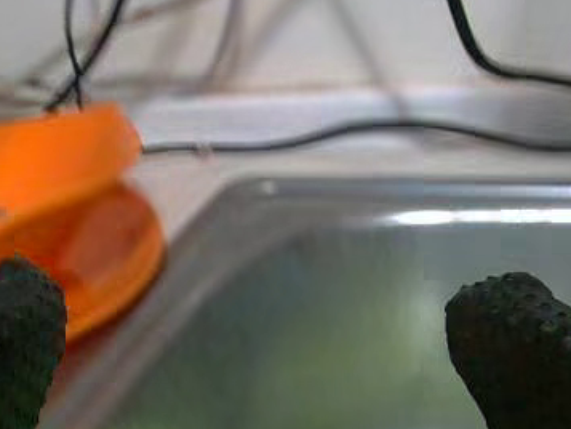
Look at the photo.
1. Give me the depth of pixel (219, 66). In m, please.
About 0.446 meters.
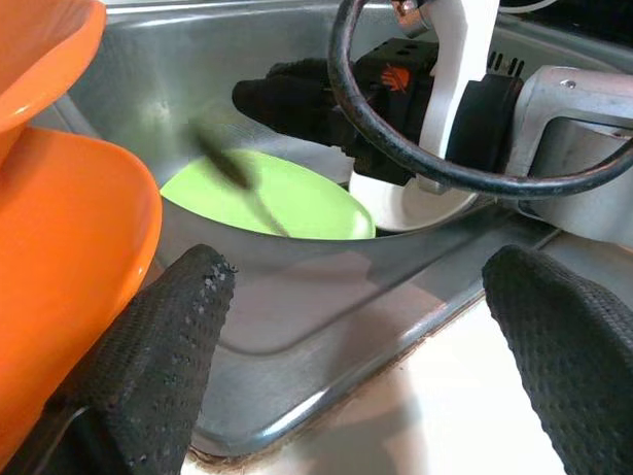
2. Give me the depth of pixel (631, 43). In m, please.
About 0.422 meters.
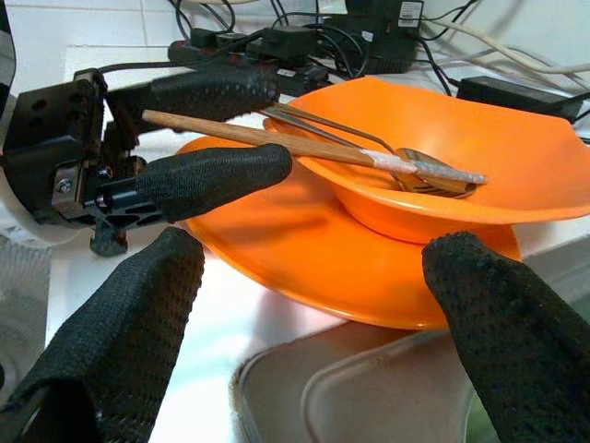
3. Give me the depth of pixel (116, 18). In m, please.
About 0.613 meters.
